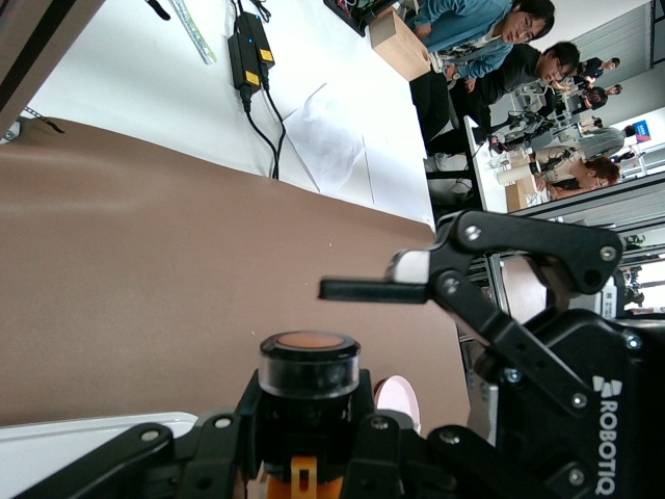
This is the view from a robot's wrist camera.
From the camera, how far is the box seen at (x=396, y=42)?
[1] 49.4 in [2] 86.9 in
1
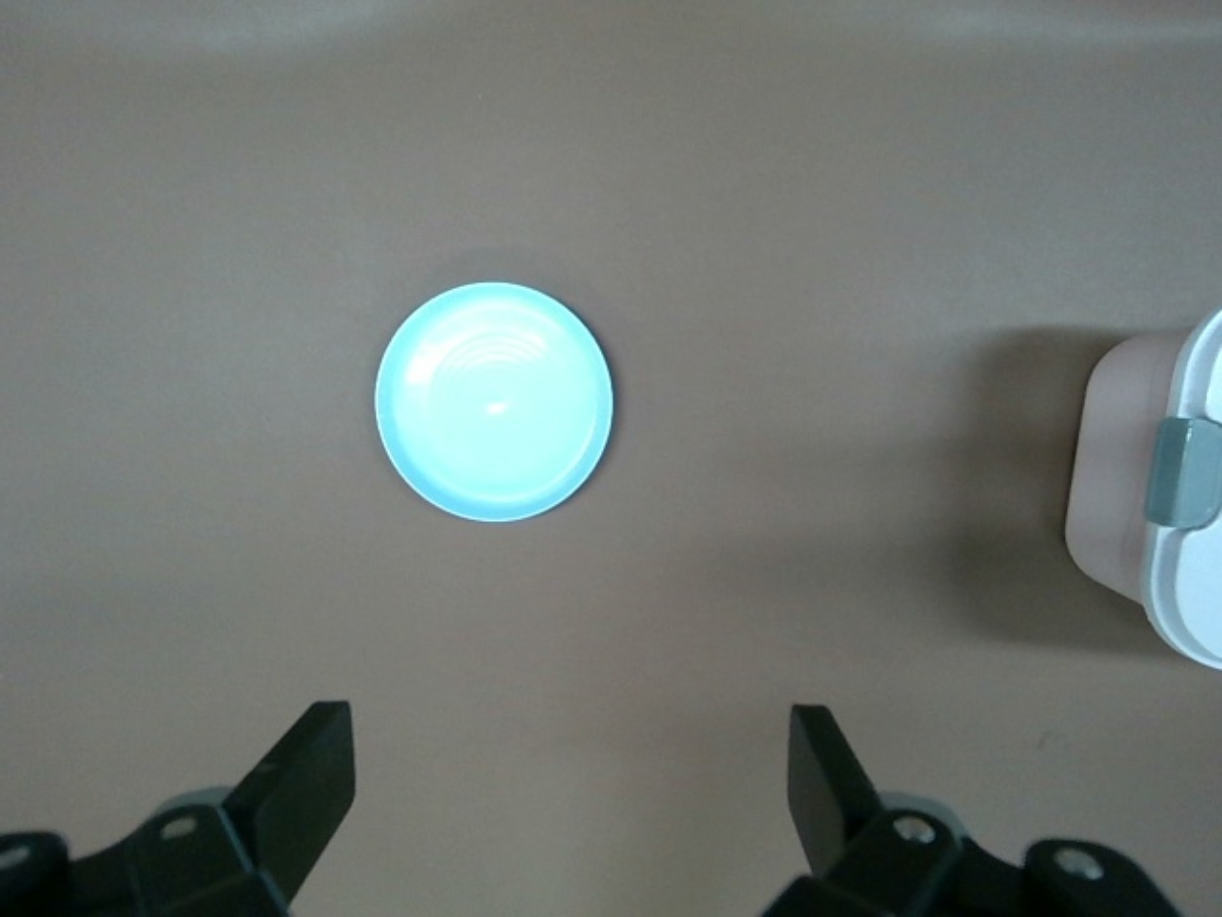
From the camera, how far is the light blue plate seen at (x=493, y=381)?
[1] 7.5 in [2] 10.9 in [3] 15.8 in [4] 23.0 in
4
